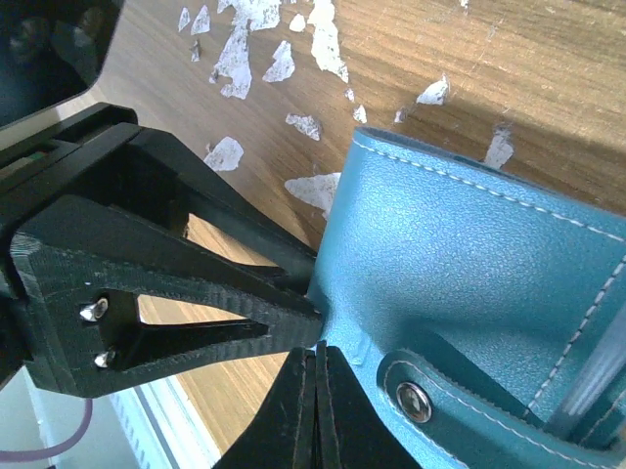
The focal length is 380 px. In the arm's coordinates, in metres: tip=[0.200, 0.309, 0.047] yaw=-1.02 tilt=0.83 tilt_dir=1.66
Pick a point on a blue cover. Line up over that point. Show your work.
Blue cover: pixel (470, 283)
Where the gripper would land: (357, 347)
Error right in the image ≈ 0.031 m
Error up in the image ≈ 0.024 m
Image right, in the arm's axes = (cos(yaw), sin(yaw)) = (cos(-1.02), sin(-1.02)) = (0.523, -0.852)
Image up, in the arm's axes = (-sin(yaw), cos(yaw)) = (0.852, 0.523)
Move = error right × image right + error up × image up = 0.031 × (0.523, -0.852) + 0.024 × (0.852, 0.523) = (0.037, -0.014) m
New position = tip + move = (0.200, 0.309) + (0.037, -0.014) = (0.237, 0.295) m
Distance to move = √(0.037² + (-0.014)²) = 0.040 m
Lined up to begin with (within 0.02 m)? 0.040 ≥ 0.02, so no
